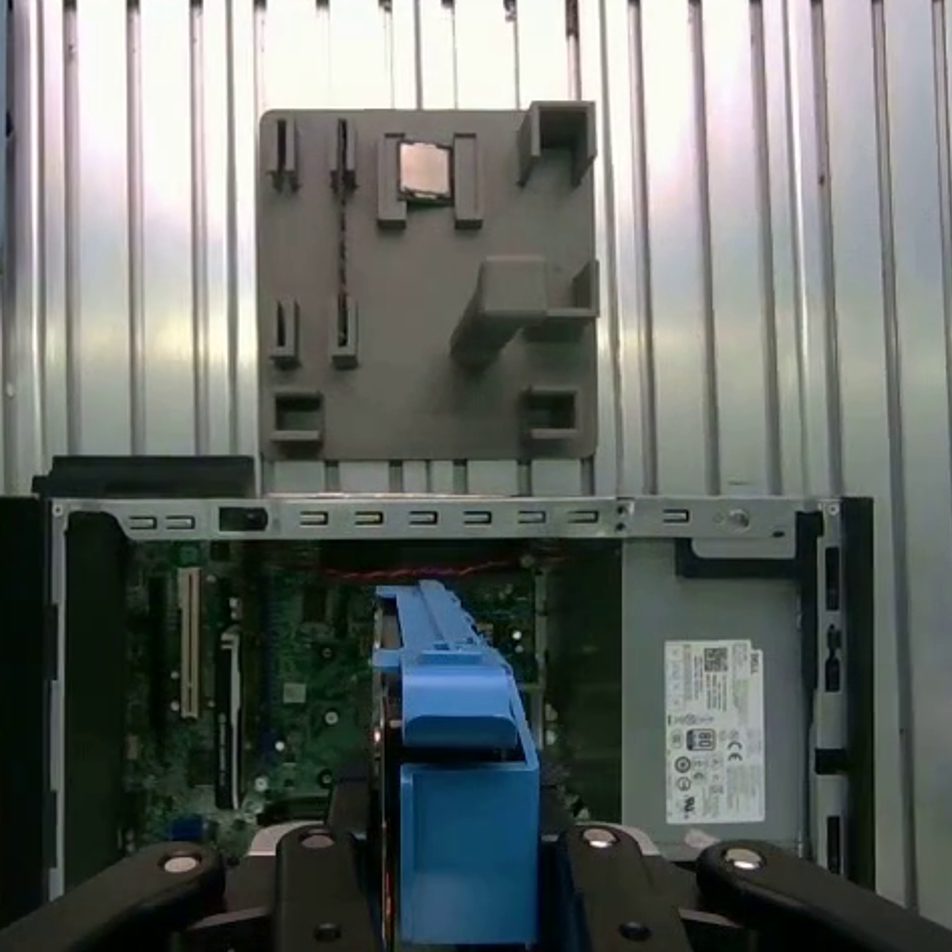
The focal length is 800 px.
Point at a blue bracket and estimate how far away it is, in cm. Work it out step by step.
Pixel: (469, 804)
Edges: (401, 769), (535, 757)
Apparent span = sqrt((535 - 401)^2 + (769 - 757)^2) = 135 px
Physical span ≈ 2.1 cm
Depth = focal length * physical span / apparent span = 800 * 2.1 / 135 = 12.4 cm
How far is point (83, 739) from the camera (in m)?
0.357
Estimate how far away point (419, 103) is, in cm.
50.6
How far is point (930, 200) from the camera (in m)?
0.511
